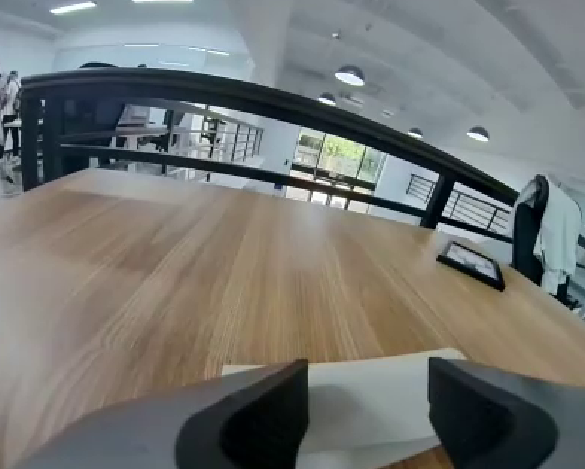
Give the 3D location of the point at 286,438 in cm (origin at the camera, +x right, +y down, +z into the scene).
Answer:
(-0.8, 7.9, 7.1)

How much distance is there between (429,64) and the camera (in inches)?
133.85

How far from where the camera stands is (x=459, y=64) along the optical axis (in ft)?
9.627

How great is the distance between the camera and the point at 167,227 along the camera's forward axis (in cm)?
31.5

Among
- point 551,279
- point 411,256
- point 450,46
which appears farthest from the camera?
point 450,46

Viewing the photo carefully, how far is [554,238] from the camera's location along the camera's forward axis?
43.9 centimetres

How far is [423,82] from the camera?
4.043 m

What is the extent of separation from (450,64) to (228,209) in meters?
5.167

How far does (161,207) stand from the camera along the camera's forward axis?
0.372 metres

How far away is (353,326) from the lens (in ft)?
0.639

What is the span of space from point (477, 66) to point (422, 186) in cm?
369.0

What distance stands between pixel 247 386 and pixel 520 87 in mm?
5485

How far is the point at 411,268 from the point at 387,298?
122mm

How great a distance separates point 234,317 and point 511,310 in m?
0.403

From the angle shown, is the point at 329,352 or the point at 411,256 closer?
the point at 329,352

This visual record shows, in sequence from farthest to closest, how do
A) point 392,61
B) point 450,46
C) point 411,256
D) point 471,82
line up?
point 392,61
point 471,82
point 450,46
point 411,256

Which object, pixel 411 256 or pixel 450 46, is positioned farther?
pixel 450 46

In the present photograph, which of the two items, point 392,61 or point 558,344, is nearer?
point 558,344

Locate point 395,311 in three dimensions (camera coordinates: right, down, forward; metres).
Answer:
(0.110, 0.087, 0.221)

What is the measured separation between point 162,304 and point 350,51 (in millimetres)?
5821

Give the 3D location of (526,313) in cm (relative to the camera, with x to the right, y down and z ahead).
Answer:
(38.2, 13.4, 23.0)

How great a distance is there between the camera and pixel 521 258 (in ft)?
1.610

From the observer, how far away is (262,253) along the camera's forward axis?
0.299 m
